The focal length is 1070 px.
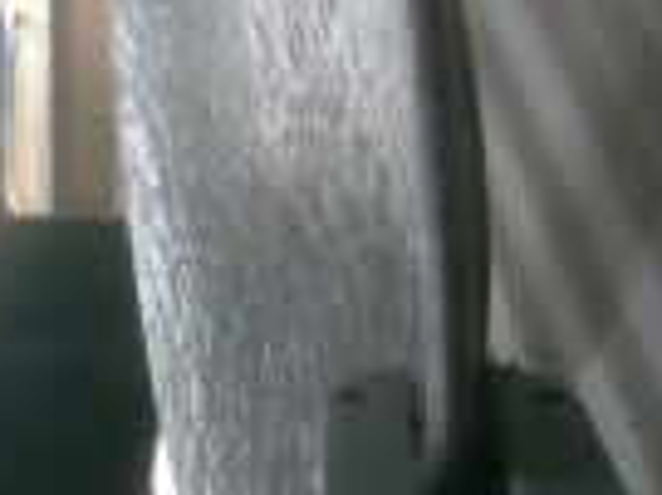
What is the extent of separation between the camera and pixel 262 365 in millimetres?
165

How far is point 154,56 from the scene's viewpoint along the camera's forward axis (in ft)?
0.682

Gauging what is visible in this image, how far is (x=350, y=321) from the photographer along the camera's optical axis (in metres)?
0.123

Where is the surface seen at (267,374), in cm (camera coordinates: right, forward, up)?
(-1.0, 16.4, -2.0)

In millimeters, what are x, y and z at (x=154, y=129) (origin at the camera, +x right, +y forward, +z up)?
(-34, 210, 22)

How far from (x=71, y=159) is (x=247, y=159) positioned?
1540mm

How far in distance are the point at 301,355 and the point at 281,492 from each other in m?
0.025

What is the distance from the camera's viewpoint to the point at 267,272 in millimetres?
163

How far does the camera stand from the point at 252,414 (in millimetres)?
169

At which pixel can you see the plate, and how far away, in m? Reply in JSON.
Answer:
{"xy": [291, 164], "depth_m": 0.146}

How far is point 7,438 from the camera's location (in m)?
1.577

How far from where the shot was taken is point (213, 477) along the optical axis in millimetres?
185

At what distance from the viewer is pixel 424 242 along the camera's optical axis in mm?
95

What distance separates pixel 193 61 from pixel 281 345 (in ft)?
0.189

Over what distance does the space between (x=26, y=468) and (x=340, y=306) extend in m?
1.550
